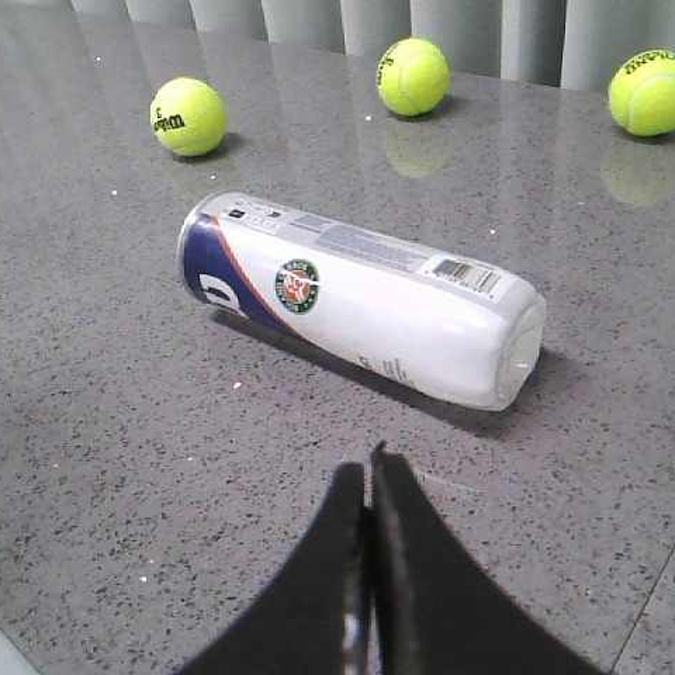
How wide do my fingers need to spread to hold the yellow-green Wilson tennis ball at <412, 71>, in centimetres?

6.4 centimetres.

